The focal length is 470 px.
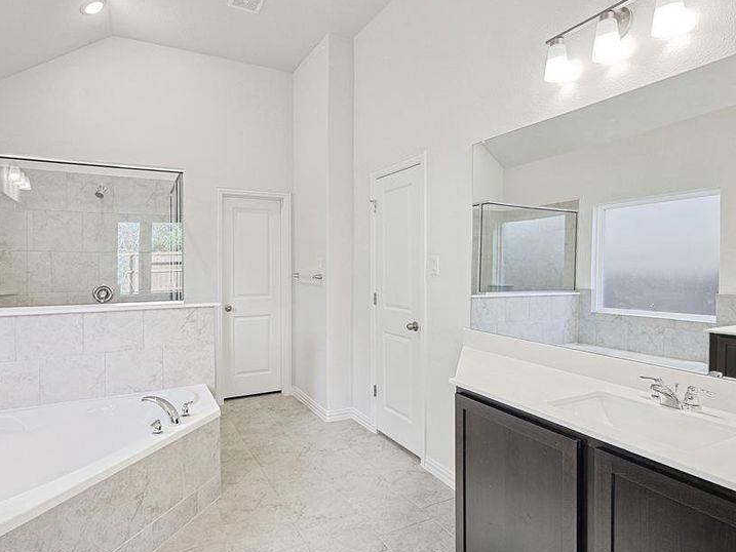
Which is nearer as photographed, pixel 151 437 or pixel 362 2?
pixel 151 437

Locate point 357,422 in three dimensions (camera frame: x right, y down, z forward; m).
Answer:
(-0.09, 1.22, 3.97)

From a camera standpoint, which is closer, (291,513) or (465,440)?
(465,440)

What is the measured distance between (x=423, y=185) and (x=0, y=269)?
9.06 feet

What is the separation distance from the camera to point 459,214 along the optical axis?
270cm

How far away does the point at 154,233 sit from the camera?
3.33m

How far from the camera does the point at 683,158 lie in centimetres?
165

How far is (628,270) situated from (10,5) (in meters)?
3.71

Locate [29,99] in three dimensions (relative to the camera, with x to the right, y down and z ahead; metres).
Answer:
(-2.73, -1.43, 3.72)

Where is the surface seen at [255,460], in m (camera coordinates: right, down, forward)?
(-0.76, 1.23, 3.18)

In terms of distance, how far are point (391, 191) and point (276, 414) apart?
2.21m

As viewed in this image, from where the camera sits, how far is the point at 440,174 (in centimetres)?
286

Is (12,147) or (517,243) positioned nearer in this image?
(517,243)

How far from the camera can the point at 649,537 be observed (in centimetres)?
126

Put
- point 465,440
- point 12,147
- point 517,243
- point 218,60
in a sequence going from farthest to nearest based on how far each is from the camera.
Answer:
point 218,60 > point 12,147 > point 517,243 > point 465,440

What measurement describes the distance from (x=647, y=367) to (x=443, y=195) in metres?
1.49

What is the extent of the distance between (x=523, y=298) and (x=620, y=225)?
602 millimetres

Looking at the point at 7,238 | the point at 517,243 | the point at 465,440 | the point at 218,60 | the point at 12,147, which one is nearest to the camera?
the point at 465,440

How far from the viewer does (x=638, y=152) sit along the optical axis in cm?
179

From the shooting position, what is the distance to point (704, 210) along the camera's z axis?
1588 millimetres

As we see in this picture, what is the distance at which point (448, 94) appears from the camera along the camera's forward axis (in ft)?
9.11

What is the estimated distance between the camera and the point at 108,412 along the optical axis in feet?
9.24

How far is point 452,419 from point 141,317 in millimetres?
2073
